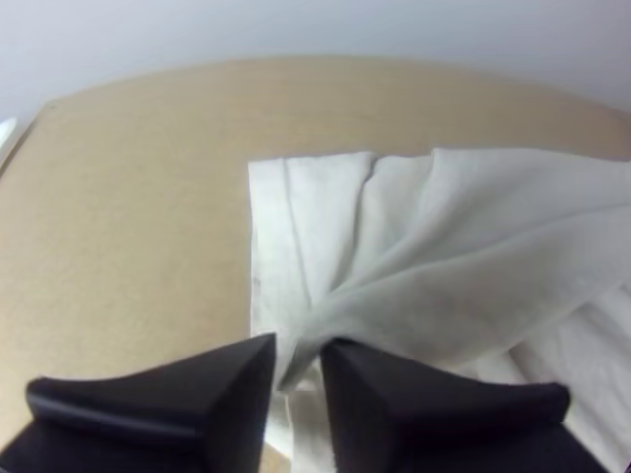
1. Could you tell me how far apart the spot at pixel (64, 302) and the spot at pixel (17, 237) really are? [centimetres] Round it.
9 centimetres
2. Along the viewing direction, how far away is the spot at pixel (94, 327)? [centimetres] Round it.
14 centimetres
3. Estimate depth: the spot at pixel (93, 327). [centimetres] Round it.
14 centimetres
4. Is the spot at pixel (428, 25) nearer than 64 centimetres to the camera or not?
Yes
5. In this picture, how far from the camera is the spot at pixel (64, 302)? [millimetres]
146 millimetres
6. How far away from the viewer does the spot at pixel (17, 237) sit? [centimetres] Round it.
17 centimetres
